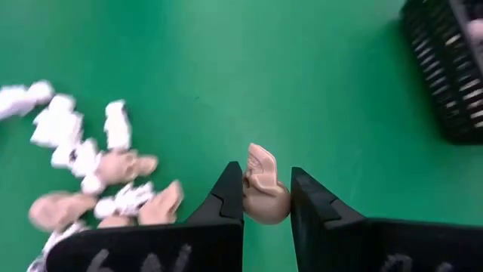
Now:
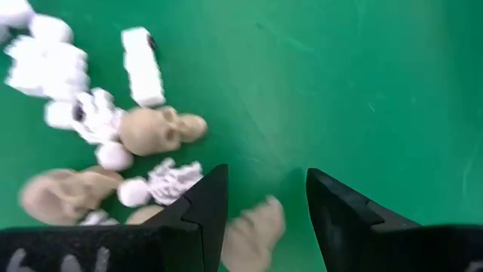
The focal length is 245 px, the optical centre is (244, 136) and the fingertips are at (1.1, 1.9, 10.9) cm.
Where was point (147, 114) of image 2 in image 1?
[117, 157]
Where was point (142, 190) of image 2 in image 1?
[109, 206]
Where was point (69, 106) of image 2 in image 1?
[68, 150]
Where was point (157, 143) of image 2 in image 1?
[121, 176]
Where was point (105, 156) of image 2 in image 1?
[86, 185]
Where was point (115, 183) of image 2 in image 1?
[91, 202]
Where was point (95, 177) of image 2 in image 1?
[80, 198]
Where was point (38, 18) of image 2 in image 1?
[55, 98]
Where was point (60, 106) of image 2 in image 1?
[61, 152]
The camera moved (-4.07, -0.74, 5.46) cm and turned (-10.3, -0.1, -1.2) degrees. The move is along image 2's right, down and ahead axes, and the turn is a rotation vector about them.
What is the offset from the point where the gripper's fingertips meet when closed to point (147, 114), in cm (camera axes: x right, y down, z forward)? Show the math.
Match in image 1: (117, 157)
Lens distortion: small
Corrected for the turn = (117, 157) rotated by (10.3, 0.1, 1.2) degrees = (117, 110)
Disparity in x = 117 - 147 = -30 px
Pixels from centre = 117 - 244 = -127 px
Depth = (focal length * move right - pixels from centre * move ahead) / disparity = (245 * (-4.07) - (-127) * 5.46) / (-30) = (-997.15 - (-693.42)) / (-30) = -303.73 / (-30) = 10.1 cm
Right of the camera = (x - centre x) * depth / focal length = (147 - 244) * 10.1 / 245 = -4.0 cm
Down from the camera = (y - centre y) * depth / focal length = (114 - 136) * 10.1 / 245 = -0.9 cm
From the fingertips = (right, down, depth) - fingertips = (-4.0, -0.9, 10.1) - (1.1, 1.9, 10.9) = (-5.1, -2.8, -0.8) cm
Between the fingers? no
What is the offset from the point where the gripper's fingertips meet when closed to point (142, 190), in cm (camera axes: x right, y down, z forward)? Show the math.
Match in image 1: (109, 206)
Lens distortion: small
Corrected for the turn = (109, 206) rotated by (10.3, 0.1, 1.2) degrees = (113, 157)
Disparity in y = 157 - 190 = -33 px
Pixels from centre = 157 - 136 = 21 px
Depth = (focal length * move down - pixels from centre * move ahead) / disparity = (245 * (-0.74) - 21 * 5.46) / (-33) = (-181.3 - 114.66) / (-33) = -295.96 / (-33) = 9.0 cm
Right of the camera = (x - centre x) * depth / focal length = (142 - 244) * 9.0 / 245 = -3.7 cm
Down from the camera = (y - centre y) * depth / focal length = (190 - 136) * 9.0 / 245 = 2.0 cm
From the fingertips = (right, down, depth) - fingertips = (-3.7, 2.0, 9.0) - (1.1, 1.9, 10.9) = (-4.8, 0.1, -1.9) cm
Between the fingers? maybe
